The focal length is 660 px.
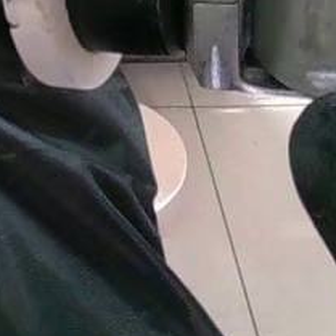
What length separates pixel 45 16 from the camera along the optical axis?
112mm

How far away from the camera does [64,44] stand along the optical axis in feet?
0.391

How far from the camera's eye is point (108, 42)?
0.393ft

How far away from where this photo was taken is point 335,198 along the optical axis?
92 mm

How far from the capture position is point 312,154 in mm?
97

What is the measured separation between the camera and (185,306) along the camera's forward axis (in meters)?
0.230

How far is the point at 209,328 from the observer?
0.231 meters

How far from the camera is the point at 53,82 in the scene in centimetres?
12.4

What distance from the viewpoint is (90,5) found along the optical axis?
113 millimetres
